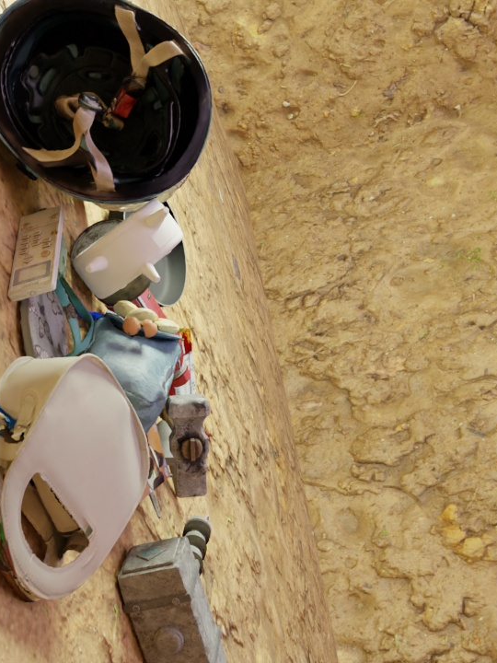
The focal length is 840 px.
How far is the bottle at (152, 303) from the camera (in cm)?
119.1
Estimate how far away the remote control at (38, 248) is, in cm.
90.2
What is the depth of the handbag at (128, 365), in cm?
100.4
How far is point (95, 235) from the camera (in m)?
1.075
